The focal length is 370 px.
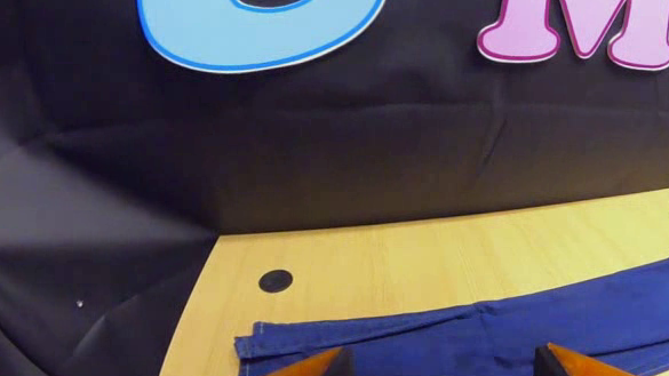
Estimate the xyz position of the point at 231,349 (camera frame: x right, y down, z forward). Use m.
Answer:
(-0.140, 0.218, 0.400)

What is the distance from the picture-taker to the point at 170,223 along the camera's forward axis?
22.23 inches

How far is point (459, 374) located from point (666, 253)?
1.381 feet

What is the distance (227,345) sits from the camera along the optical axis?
0.41 metres

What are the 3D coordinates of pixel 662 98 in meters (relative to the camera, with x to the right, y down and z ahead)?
(0.530, -0.180, 0.409)

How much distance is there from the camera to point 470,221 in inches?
22.60

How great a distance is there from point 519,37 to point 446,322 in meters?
0.41

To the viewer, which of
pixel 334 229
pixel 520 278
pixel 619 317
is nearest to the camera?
pixel 619 317

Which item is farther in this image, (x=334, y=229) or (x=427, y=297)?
(x=334, y=229)

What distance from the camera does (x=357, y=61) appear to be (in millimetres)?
401

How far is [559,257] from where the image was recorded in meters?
0.46

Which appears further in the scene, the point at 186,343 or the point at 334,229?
the point at 334,229

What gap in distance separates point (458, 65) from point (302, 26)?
7.62 inches

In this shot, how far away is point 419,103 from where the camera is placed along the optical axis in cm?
43.8

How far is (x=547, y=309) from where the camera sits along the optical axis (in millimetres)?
372

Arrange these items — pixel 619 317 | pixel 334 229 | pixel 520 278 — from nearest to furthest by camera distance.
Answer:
pixel 619 317 < pixel 520 278 < pixel 334 229

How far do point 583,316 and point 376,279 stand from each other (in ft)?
0.92

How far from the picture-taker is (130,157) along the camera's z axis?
1.558ft

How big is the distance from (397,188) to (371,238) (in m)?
0.10

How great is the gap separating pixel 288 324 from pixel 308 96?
313mm

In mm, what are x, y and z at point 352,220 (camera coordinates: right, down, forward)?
(28, 57, 578)

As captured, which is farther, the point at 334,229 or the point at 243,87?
the point at 334,229

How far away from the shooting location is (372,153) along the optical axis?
491mm
